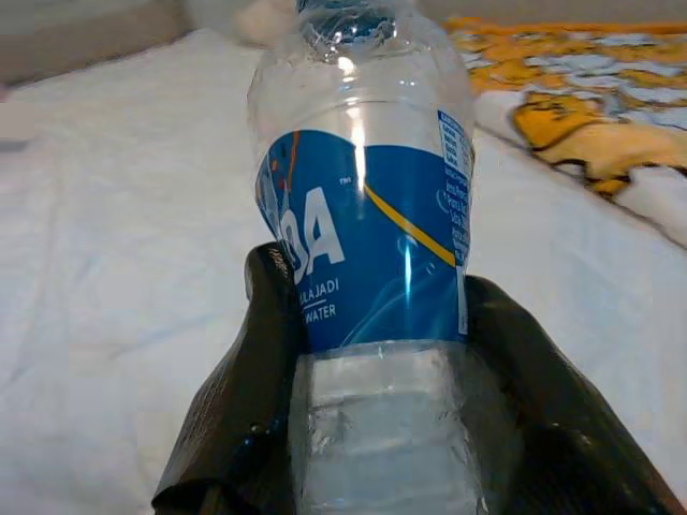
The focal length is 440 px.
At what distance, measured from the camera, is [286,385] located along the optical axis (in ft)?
0.204

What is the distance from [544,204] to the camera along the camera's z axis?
0.400 metres

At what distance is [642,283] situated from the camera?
305 millimetres

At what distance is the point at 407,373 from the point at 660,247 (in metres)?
0.352

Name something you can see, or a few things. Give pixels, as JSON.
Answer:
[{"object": "clear water bottle", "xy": [364, 236]}]

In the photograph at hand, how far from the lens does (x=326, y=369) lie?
0.232 feet

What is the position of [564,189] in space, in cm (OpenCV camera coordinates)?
(21.4, -6.1, 42.0)

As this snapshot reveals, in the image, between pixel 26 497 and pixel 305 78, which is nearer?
pixel 305 78

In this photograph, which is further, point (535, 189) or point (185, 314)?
point (535, 189)

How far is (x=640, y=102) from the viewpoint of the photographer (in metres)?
0.602

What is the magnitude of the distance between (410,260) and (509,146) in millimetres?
496

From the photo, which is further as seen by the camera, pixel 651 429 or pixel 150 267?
pixel 150 267

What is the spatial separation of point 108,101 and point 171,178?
1.385 ft

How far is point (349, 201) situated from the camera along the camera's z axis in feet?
0.253

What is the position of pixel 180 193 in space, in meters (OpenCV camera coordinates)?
(-0.162, -0.060, 0.441)

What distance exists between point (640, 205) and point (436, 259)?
0.369 metres

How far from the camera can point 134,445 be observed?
23.6 centimetres

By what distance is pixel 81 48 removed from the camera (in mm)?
947
